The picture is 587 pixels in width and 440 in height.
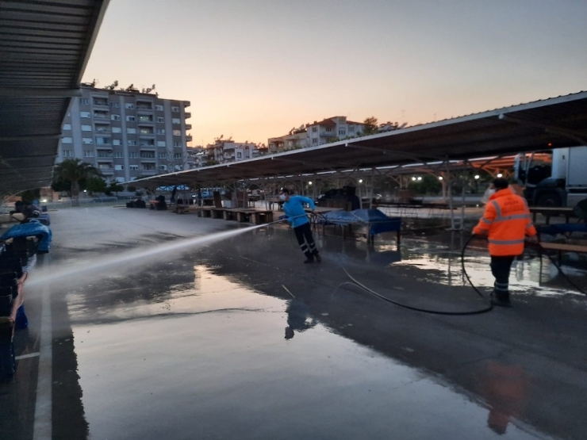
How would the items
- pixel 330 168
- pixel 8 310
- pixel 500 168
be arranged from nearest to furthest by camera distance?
pixel 8 310, pixel 330 168, pixel 500 168

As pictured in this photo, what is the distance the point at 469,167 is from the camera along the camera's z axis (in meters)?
16.2

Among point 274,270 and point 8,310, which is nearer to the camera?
point 8,310

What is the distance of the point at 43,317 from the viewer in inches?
239

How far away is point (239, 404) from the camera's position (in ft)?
11.1

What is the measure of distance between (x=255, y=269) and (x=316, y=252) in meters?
1.52

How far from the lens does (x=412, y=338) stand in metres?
4.73

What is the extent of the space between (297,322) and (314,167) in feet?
50.9

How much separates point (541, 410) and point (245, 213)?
19232 millimetres

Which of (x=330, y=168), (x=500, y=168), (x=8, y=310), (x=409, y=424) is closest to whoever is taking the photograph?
(x=409, y=424)

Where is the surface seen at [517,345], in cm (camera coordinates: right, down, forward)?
(250, 140, 445)

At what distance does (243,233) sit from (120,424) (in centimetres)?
1356

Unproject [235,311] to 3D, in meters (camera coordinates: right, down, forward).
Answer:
(-0.88, 1.39, 6.04)

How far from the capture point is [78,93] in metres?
6.67

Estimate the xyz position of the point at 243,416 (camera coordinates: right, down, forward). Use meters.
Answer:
(-0.40, 1.57, 3.19)

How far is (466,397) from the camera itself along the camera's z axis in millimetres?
3406

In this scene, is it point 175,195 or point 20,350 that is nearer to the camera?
point 20,350

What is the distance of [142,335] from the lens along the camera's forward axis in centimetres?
514

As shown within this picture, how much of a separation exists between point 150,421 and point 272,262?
6876 mm

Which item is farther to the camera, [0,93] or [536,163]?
[536,163]

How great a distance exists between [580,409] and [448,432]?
116 centimetres

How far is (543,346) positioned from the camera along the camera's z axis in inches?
172

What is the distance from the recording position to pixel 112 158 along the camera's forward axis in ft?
249
